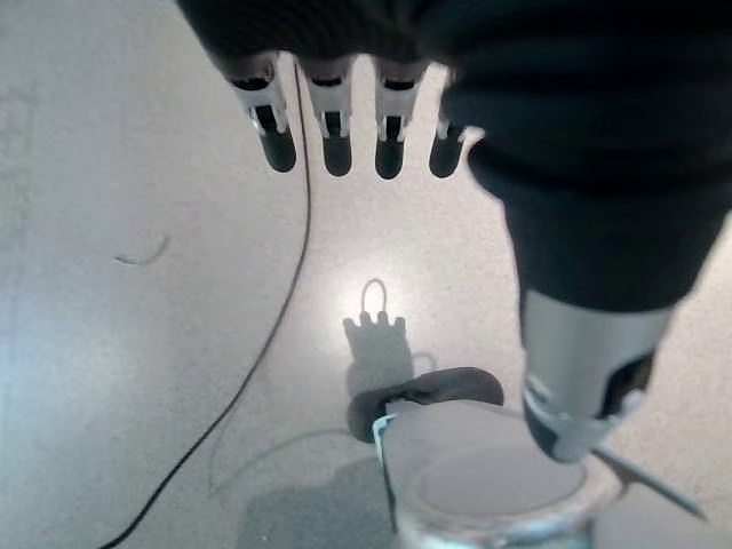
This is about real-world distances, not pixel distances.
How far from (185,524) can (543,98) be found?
542 mm

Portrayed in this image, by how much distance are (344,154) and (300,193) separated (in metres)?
0.358

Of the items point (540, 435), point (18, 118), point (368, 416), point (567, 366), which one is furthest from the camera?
point (18, 118)

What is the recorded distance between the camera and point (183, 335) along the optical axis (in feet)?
1.563

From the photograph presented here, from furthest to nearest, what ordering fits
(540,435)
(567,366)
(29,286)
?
(29,286), (540,435), (567,366)

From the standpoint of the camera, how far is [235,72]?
0.350 ft

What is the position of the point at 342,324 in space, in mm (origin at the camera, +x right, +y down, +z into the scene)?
(-42, 39, 478)

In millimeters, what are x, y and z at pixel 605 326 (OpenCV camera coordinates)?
(47, 6, 73)

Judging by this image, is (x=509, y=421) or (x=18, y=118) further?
(x=18, y=118)

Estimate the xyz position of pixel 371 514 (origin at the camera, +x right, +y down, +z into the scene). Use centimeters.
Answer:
(-0.3, 25.9, 42.4)

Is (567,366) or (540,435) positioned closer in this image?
(567,366)

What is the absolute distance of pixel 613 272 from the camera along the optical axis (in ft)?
0.214

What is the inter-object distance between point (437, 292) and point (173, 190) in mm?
413

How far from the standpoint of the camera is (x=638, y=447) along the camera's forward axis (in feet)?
1.470

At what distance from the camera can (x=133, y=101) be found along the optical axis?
56.8 cm

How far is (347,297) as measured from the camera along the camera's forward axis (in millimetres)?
487

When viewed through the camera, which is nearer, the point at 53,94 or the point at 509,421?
the point at 509,421

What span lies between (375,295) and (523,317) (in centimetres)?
40.1

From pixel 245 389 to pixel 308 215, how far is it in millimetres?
253

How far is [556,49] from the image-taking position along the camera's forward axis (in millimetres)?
51

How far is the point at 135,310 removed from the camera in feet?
1.593

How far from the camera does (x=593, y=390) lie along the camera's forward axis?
8.4 centimetres

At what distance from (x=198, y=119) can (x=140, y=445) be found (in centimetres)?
47.3
